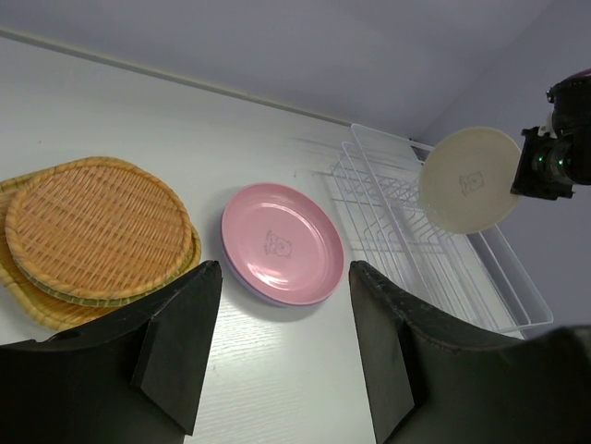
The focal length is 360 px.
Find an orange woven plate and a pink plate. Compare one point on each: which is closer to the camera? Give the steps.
Orange woven plate: at (97, 230), depth ≈ 39.0 cm
Pink plate: at (282, 242), depth ≈ 55.0 cm
Depths: 39.0 < 55.0
Answer: orange woven plate
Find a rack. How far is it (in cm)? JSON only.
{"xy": [471, 277], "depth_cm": 78.4}
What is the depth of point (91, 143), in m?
0.480
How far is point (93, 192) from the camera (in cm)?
40.5
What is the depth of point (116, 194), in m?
0.419
